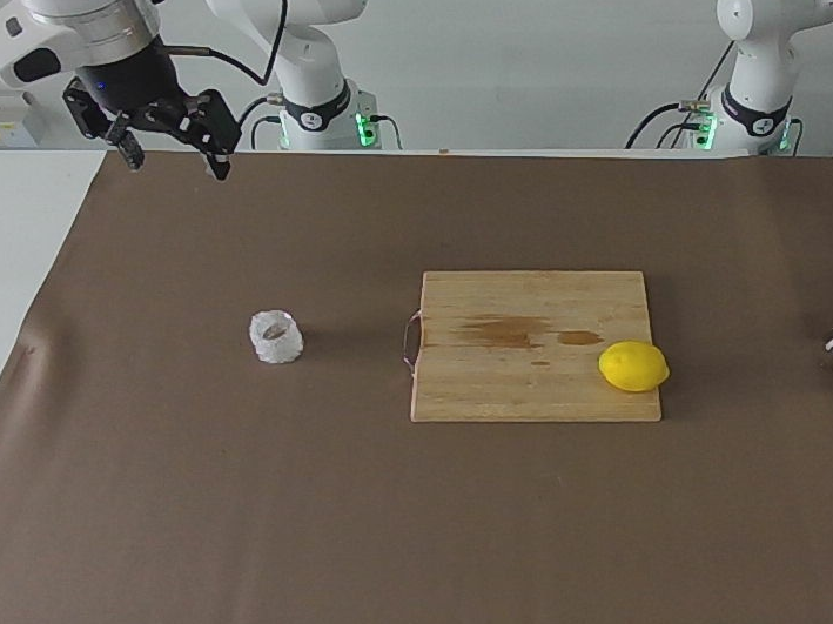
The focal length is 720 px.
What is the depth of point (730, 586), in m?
0.838
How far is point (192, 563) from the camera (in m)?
0.844
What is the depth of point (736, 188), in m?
1.210
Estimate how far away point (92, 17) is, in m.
0.540
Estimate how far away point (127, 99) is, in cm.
61.2
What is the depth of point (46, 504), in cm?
88.2
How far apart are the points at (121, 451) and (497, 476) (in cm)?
48.3
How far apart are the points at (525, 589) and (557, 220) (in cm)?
57.2
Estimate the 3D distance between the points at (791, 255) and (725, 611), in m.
0.550
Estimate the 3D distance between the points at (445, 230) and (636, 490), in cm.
50.1
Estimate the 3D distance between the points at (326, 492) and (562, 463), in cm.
29.8
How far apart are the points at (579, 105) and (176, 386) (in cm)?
131.7
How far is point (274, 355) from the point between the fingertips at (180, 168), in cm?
32.7
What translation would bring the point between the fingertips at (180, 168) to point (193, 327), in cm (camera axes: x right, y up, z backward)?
-12.1, -17.8, -29.5
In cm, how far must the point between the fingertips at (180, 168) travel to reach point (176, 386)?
36.9
